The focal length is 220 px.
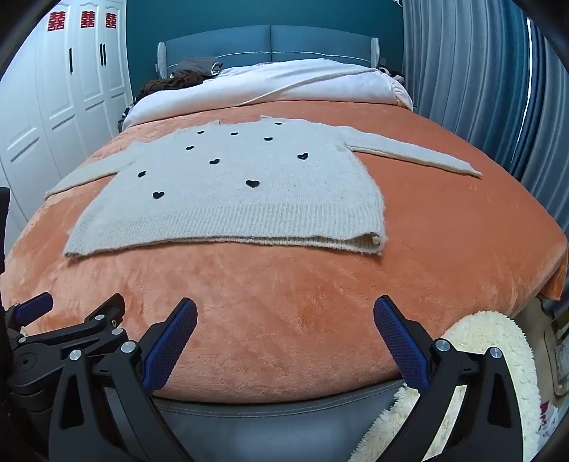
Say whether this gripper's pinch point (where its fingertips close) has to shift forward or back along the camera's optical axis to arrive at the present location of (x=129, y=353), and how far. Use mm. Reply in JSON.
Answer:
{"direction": "back", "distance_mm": 74}

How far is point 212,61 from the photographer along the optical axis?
3.449 feet

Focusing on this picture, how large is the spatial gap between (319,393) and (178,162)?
0.408 metres

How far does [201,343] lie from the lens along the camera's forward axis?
146mm

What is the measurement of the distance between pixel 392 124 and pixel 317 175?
60.4 cm

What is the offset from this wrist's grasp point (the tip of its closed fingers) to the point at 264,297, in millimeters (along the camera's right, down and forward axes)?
(-19, 11, 46)

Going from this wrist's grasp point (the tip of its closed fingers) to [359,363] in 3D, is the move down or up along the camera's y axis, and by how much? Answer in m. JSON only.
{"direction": "down", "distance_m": 0.056}

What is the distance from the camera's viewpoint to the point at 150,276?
0.611ft

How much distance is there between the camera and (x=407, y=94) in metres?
1.056

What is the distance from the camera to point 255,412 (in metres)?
0.130

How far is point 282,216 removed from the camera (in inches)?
9.22

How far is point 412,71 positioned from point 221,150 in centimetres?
215.6

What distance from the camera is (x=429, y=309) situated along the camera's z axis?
0.159m

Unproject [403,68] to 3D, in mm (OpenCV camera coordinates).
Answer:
(1159, -1688, 1444)

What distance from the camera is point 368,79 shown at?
99.7 centimetres

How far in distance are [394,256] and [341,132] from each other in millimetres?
371

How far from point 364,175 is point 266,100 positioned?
2.667ft

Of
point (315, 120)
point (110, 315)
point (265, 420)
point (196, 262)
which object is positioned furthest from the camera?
point (315, 120)

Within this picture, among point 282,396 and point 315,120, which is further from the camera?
point 315,120

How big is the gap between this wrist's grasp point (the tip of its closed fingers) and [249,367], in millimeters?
63

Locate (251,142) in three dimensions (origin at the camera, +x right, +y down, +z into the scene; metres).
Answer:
(-0.071, -0.193, 0.410)

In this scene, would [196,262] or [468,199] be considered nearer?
[196,262]

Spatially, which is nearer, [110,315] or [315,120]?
[110,315]

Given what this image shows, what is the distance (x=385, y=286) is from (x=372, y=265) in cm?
2.5

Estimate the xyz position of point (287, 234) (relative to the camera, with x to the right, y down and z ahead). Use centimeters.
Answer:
(0.1, -0.5, 21.5)

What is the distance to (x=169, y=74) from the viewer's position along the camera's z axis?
121.0 centimetres

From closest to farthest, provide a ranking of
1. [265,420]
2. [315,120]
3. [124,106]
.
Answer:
[265,420]
[315,120]
[124,106]
